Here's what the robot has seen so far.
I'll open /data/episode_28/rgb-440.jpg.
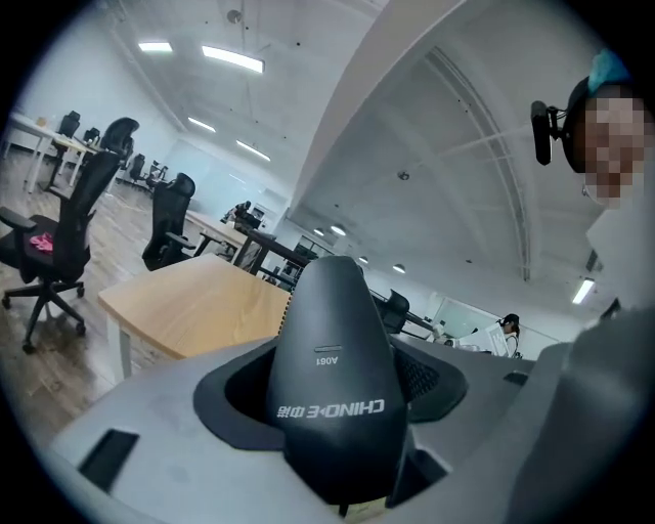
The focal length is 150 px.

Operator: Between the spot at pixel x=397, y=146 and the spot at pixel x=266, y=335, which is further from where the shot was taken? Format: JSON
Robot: {"answer": "spot at pixel x=397, y=146"}
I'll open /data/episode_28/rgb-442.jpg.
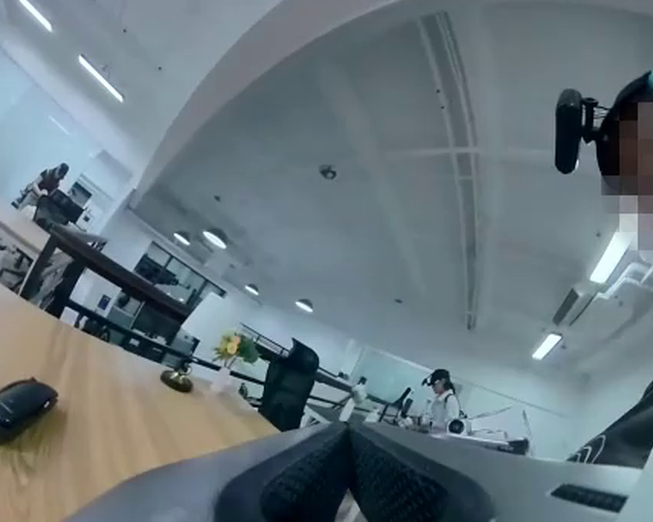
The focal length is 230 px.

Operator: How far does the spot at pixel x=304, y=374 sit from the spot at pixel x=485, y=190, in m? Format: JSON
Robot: {"answer_m": 2.49}
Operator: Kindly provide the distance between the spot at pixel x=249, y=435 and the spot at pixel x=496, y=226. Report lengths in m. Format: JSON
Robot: {"answer_m": 3.06}
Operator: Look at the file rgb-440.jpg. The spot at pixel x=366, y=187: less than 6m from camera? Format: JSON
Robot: {"answer": true}
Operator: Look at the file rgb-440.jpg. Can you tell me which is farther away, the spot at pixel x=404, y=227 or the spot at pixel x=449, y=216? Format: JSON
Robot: {"answer": "spot at pixel x=404, y=227"}
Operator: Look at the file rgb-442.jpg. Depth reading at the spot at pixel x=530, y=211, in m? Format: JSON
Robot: {"answer_m": 1.99}
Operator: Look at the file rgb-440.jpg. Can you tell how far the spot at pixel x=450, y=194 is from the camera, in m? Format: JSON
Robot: {"answer_m": 2.36}
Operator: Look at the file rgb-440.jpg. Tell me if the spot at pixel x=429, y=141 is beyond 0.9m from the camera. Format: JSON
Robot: {"answer": true}
